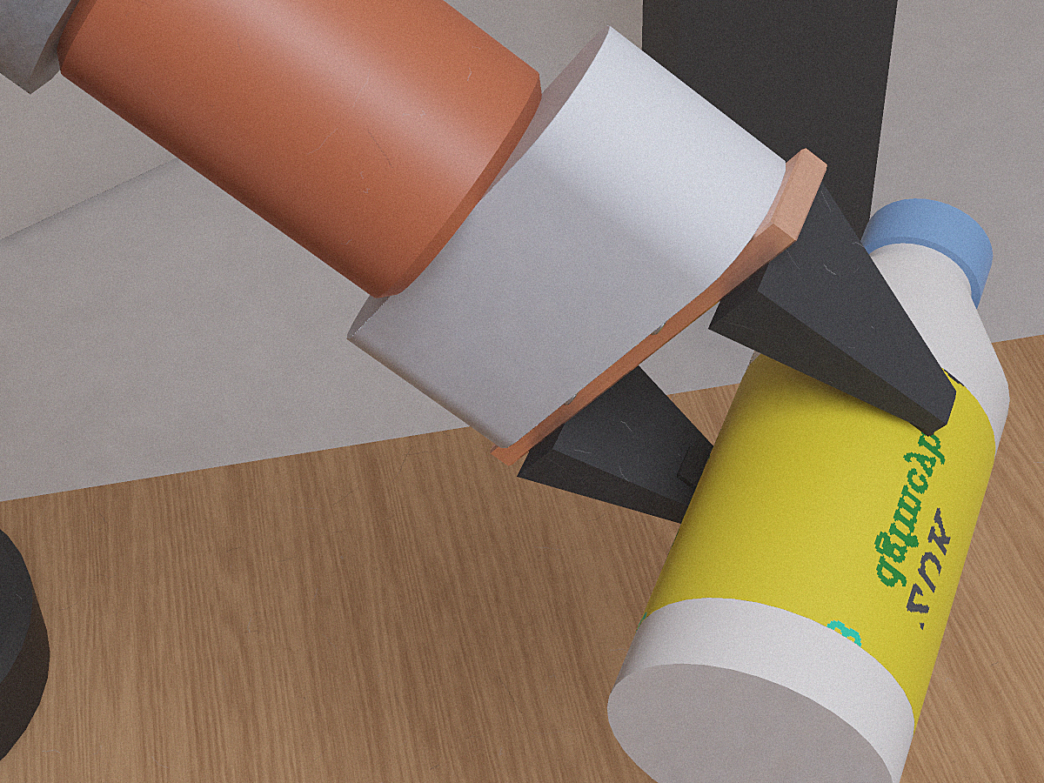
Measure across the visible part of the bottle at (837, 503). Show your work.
True span ~ 5.4 cm
Opposite edges: (706, 463), (969, 544)
Apparent span = sqrt((969 - 706)**2 + (544 - 463)**2) = 275 px
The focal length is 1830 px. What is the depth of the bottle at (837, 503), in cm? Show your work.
Distance from the camera = focal length * true span / apparent span = 1830 * 5.4 / 275 = 35.9 cm
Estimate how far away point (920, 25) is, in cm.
218.7
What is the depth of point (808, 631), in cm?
32.7
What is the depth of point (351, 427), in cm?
170.1
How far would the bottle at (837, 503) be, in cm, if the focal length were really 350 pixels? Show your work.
Distance from the camera = focal length * true span / apparent span = 350 * 5.4 / 275 = 6.9 cm
